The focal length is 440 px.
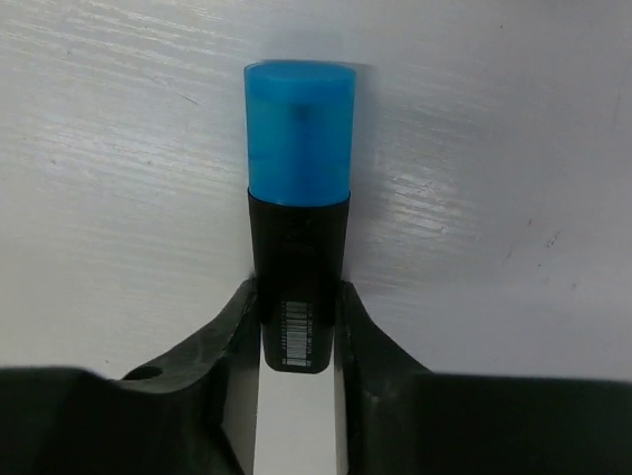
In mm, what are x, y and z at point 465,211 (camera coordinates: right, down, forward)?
(44, -8, 130)

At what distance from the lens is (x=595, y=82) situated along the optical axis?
4.24 inches

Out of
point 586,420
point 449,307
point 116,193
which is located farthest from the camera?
point 449,307

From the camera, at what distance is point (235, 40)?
0.10m

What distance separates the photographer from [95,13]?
3.94 inches

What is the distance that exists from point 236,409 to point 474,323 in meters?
0.10

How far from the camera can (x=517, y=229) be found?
133mm

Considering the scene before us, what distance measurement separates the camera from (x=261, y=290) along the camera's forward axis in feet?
0.44

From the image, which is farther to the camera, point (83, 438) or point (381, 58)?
point (381, 58)

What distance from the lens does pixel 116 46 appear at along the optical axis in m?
0.10

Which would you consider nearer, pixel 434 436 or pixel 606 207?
pixel 434 436

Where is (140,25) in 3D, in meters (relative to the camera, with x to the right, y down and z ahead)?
(-0.041, -0.050, 0.101)

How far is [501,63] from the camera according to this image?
0.346ft

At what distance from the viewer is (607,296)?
0.15 meters

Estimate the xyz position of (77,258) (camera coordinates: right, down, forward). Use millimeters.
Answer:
(-77, 7, 141)

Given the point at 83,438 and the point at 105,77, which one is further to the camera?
the point at 105,77

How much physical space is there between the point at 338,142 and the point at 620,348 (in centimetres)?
13.9

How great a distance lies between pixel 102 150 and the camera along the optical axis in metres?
0.12

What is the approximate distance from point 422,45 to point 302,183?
4.4 centimetres

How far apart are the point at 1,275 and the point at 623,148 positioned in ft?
0.64

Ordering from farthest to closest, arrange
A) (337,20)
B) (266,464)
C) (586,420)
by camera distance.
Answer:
(266,464)
(337,20)
(586,420)

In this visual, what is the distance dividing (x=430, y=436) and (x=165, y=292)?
0.13 meters

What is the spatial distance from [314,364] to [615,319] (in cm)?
10.9
